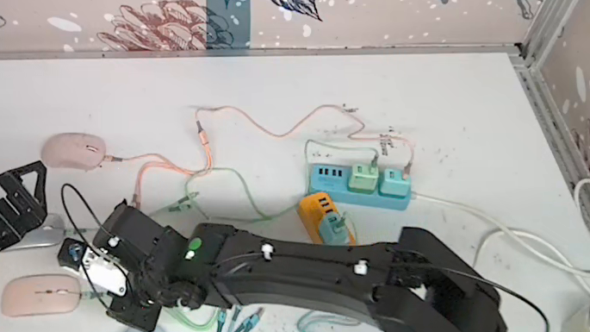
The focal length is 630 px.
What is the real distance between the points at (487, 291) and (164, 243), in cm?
32.5
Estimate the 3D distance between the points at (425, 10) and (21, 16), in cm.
78.7
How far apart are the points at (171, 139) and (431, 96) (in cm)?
51.4
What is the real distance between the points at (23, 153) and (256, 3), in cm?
51.5
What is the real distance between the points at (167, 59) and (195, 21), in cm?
10.5
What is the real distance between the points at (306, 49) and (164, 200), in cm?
46.7
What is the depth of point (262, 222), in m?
0.996
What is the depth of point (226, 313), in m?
0.898
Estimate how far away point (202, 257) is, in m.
0.642
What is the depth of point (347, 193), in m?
0.995
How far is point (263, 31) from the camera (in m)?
1.251
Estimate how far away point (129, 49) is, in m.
1.276
